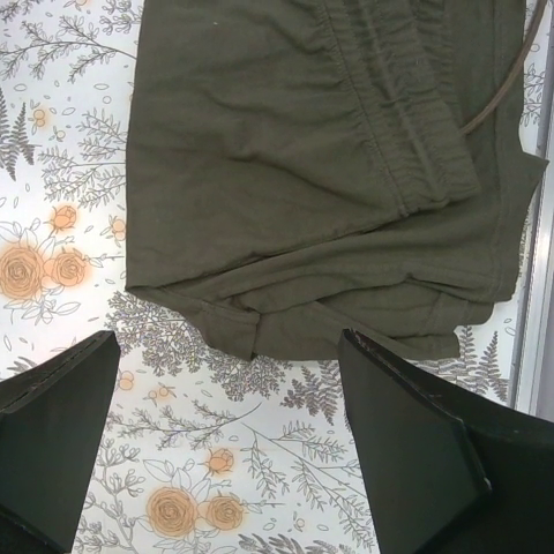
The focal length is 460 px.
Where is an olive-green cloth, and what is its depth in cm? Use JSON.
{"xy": [323, 173], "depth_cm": 29.4}
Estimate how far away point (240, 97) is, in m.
0.308
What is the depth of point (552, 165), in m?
0.324
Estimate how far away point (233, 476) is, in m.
0.338
